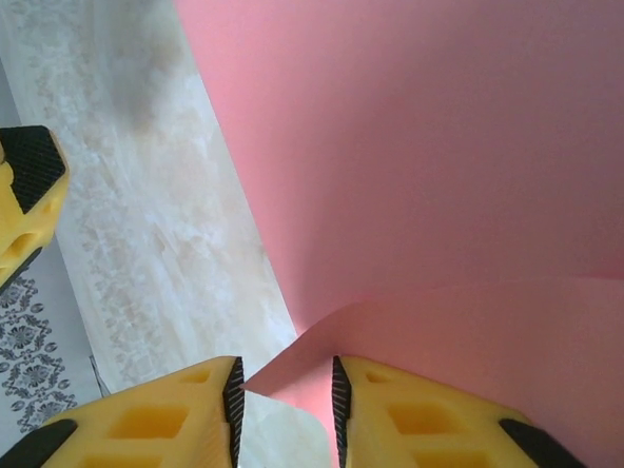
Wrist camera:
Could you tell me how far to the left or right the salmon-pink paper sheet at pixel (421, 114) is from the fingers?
Right by 2.0 centimetres
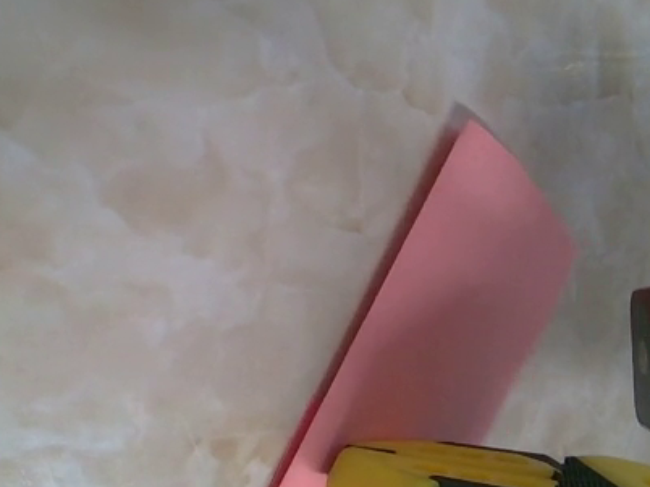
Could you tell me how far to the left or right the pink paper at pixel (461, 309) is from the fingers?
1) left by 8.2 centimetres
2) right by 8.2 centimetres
2)
